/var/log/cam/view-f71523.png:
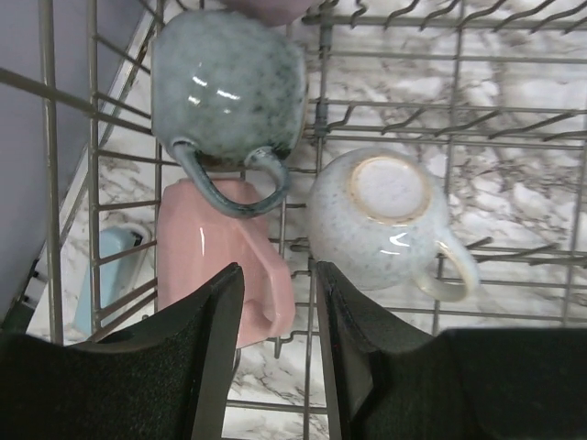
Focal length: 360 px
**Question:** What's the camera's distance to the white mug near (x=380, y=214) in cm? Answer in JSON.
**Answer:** {"value_cm": 21.3}

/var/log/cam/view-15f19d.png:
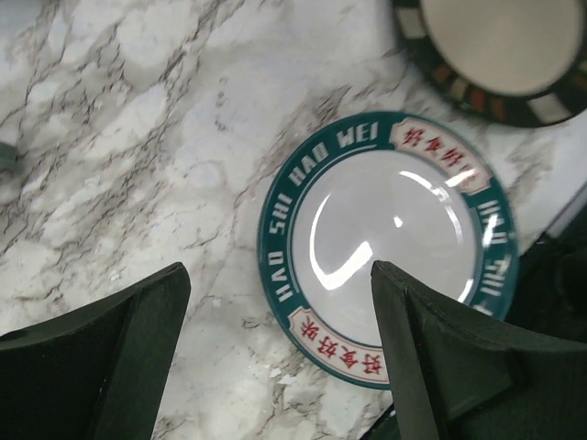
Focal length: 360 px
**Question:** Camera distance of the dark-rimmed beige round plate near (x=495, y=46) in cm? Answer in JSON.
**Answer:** {"value_cm": 31.1}

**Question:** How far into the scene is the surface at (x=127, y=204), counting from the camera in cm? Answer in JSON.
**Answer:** {"value_cm": 25.6}

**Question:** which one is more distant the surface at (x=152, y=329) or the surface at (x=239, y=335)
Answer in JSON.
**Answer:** {"value": "surface at (x=239, y=335)"}

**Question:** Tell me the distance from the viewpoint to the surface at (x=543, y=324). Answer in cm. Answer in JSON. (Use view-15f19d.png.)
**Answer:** {"value_cm": 29.6}

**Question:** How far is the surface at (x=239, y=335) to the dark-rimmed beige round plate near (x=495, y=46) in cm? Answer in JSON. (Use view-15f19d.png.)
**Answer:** {"value_cm": 32.5}

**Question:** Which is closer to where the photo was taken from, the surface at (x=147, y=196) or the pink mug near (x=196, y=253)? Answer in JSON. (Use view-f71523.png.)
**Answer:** {"value": "pink mug near (x=196, y=253)"}

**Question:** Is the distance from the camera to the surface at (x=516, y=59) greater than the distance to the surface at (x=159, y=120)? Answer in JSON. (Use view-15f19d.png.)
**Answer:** {"value": true}

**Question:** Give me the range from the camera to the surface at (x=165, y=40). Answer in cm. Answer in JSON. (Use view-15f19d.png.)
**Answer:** {"value_cm": 27.0}

